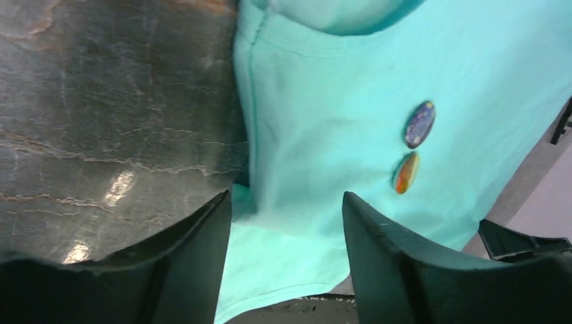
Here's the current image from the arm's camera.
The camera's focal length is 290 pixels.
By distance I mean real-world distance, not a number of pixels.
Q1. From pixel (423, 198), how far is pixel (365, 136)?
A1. Roughly 16.8 centimetres.

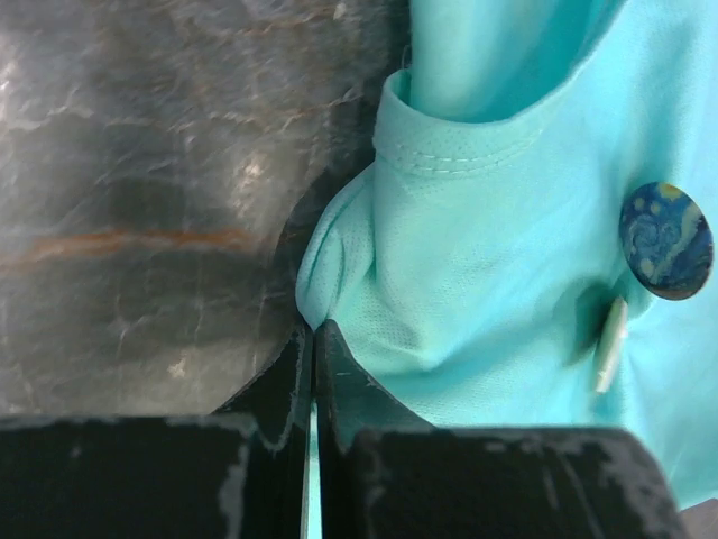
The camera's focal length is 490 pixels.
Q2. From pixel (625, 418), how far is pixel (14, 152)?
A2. Roughly 27.0 centimetres.

